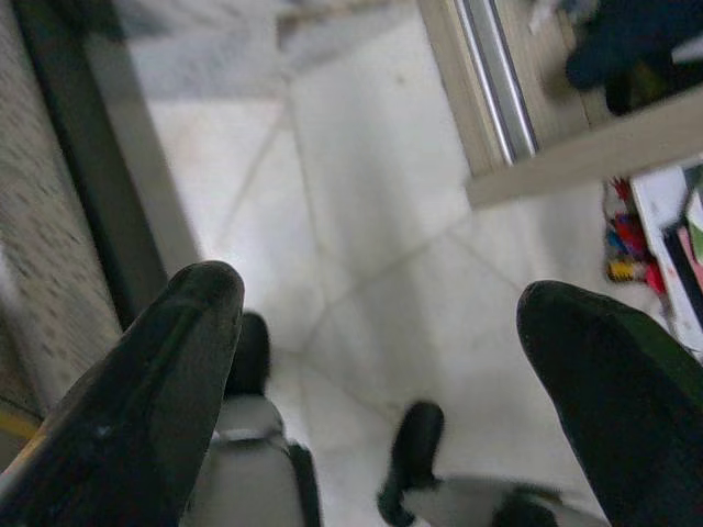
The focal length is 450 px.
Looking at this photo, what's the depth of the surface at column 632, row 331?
About 7.1 cm
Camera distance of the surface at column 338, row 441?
About 63.9 cm
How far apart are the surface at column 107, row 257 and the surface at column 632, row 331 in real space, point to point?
About 51.0 cm
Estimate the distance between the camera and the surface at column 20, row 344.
About 30.5 cm
